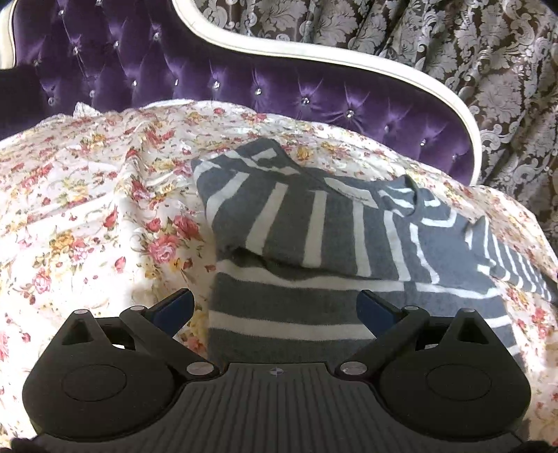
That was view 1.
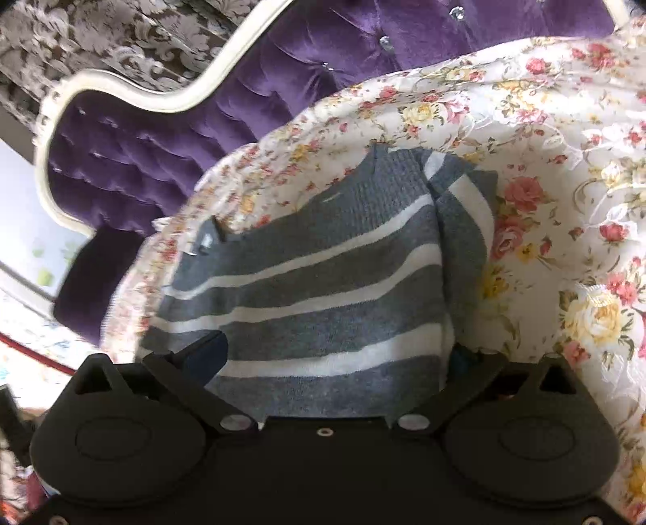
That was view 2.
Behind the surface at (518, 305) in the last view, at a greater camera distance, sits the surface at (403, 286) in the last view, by 0.031 m.
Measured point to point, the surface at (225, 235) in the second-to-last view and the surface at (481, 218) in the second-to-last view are 0.380 m apart.
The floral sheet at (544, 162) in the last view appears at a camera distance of 0.136 m.
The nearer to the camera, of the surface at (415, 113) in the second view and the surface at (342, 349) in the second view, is the surface at (342, 349) in the second view.
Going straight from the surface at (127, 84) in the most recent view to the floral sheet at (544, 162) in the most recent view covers 0.735 m.
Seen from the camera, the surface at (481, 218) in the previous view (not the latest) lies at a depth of 0.313 m.
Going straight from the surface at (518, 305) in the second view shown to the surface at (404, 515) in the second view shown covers 0.115 m.
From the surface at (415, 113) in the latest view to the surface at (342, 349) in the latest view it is 0.203 m.
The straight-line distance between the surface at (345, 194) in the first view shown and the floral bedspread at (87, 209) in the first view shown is 0.284 m.
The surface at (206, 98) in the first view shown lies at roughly 0.485 m from the camera.
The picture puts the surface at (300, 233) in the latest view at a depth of 0.240 m.
